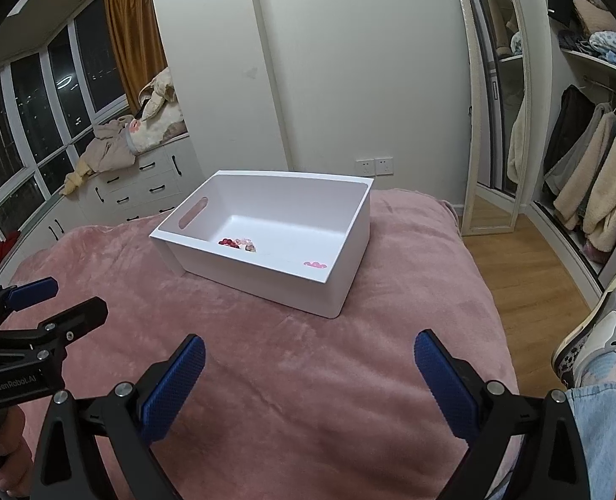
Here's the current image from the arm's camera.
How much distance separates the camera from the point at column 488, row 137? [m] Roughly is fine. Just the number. 1.38
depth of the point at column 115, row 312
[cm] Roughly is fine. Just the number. 36
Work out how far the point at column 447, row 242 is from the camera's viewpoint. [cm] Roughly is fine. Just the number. 35
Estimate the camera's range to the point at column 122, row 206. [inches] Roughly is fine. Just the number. 60
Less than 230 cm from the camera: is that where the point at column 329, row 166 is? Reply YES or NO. YES
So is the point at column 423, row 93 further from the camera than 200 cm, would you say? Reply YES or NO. NO
